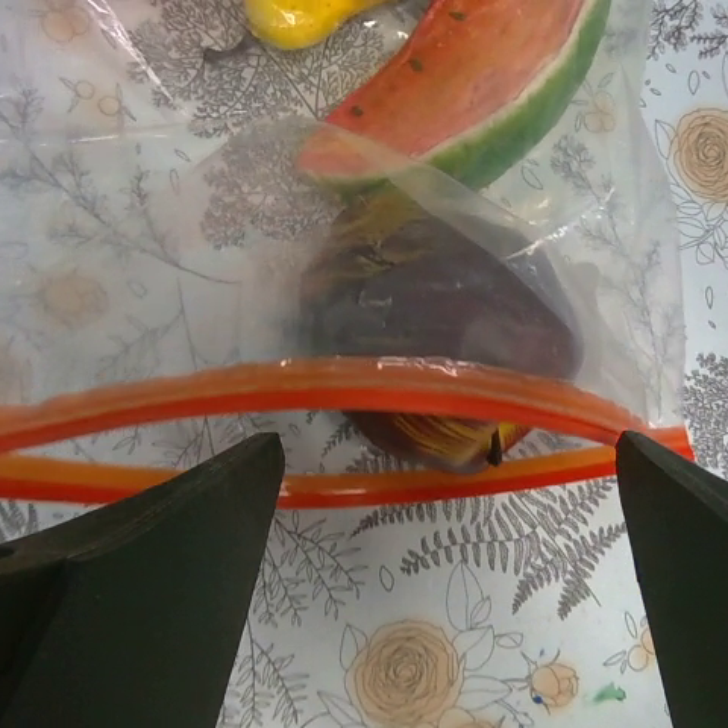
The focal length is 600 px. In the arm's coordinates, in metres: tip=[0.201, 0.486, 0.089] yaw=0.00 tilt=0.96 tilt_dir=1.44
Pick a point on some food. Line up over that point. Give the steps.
Food: at (473, 97)
Where the gripper would land: (419, 438)
Gap right in the image ≈ 0.016 m
Gap up in the image ≈ 0.114 m
Image right, in the arm's axes = (cos(yaw), sin(yaw)) = (cos(0.00), sin(0.00)) = (1.000, 0.000)
Image up, in the arm's axes = (-sin(yaw), cos(yaw)) = (0.000, 1.000)
Move = gap right × image right + gap up × image up = 0.016 × (1.000, 0.000) + 0.114 × (0.000, 1.000) = (0.016, 0.114) m
Goal = tip + move = (0.201, 0.486) + (0.016, 0.114) = (0.217, 0.600) m
Distance to move = √(0.016² + 0.114²) = 0.115 m
Lined up already (within 0.02 m)? 0.115 ≥ 0.02, so no
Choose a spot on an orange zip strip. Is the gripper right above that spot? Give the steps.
Orange zip strip: at (46, 478)
Where the gripper would land: (419, 438)
Gap right in the image ≈ -0.118 m
Gap up in the image ≈ -0.012 m
Image right, in the arm's axes = (cos(yaw), sin(yaw)) = (cos(0.00), sin(0.00)) = (1.000, 0.000)
Image up, in the arm's axes = (-sin(yaw), cos(yaw)) = (0.000, 1.000)
Move = gap right × image right + gap up × image up = -0.118 × (1.000, 0.000) + (-0.012) × (0.000, 1.000) = (-0.118, -0.012) m
Goal = tip + move = (0.201, 0.486) + (-0.118, -0.012) = (0.083, 0.474) m
Distance to move = √((-0.118)² + (-0.012)²) = 0.119 m
Lined up (within 0.02 m)? 0.119 ≥ 0.02, so no
